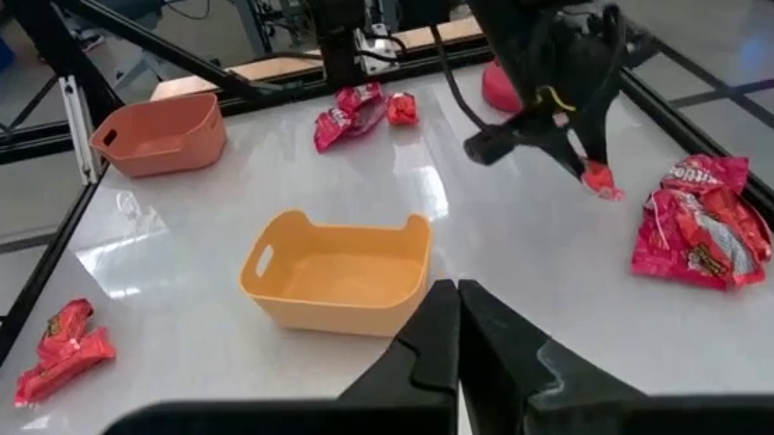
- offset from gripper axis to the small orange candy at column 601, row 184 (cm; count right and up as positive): (15.9, -5.2)
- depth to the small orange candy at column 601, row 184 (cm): 41.7
